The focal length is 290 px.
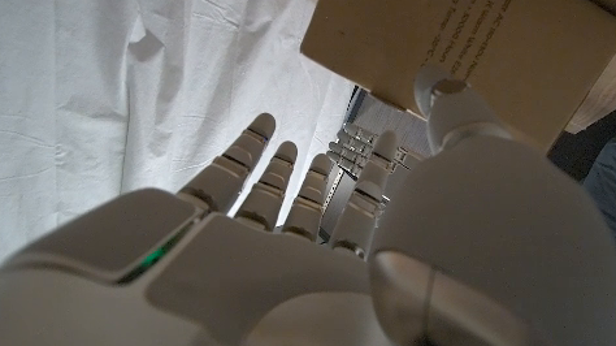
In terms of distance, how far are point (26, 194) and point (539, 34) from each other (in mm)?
868

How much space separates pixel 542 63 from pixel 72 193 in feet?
2.869

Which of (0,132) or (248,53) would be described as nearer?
(0,132)

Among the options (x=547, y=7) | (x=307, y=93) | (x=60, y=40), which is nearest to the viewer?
(x=547, y=7)

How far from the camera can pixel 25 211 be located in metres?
0.671

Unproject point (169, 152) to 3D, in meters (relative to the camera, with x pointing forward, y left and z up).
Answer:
(0.787, 0.351, 0.049)

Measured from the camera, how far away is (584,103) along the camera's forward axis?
323mm

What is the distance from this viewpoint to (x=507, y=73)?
5.61 inches

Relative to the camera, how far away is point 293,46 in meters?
0.902

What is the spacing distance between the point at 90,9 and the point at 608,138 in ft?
5.780

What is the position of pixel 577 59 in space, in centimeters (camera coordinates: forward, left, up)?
(13.4, -14.1, 5.5)

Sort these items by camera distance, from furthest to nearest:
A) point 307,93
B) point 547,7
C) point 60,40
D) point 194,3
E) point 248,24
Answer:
point 307,93 → point 248,24 → point 194,3 → point 60,40 → point 547,7

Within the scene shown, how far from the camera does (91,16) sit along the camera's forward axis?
577 mm

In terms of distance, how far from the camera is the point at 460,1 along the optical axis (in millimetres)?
138

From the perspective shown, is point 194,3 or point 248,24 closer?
point 194,3

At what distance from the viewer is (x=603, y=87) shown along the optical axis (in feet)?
0.775

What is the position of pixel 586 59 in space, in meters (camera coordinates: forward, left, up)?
(0.133, -0.145, 0.055)

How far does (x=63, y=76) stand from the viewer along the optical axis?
60.1 cm

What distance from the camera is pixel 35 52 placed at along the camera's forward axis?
555 mm

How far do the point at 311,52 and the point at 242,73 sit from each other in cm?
72.9

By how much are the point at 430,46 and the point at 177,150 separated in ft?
2.670

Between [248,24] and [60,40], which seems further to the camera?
[248,24]

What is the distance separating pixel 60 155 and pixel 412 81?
0.768 m
